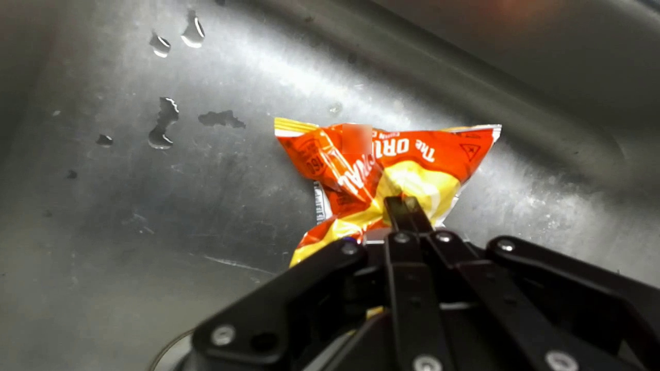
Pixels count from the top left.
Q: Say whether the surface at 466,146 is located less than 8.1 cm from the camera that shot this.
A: No.
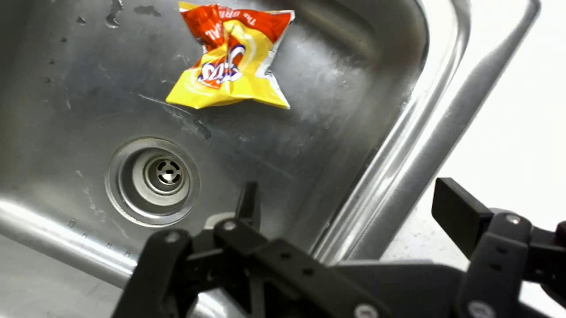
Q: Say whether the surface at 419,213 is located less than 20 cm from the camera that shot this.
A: No.
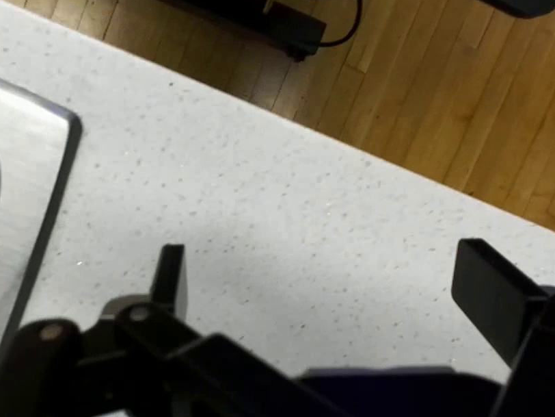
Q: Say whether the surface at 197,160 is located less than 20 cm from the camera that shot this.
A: No.
